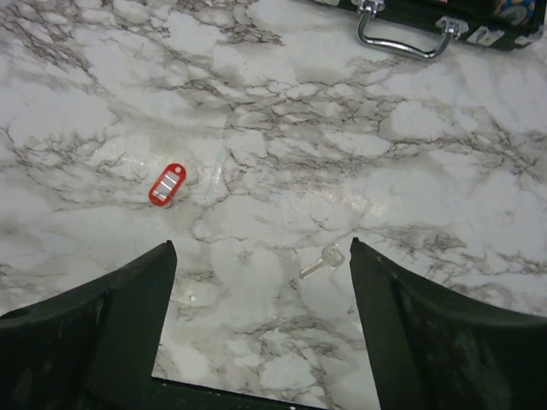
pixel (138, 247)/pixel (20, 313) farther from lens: Pixel (138, 247).
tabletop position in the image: (256, 111)
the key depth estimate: 36.5 centimetres.
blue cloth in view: No.
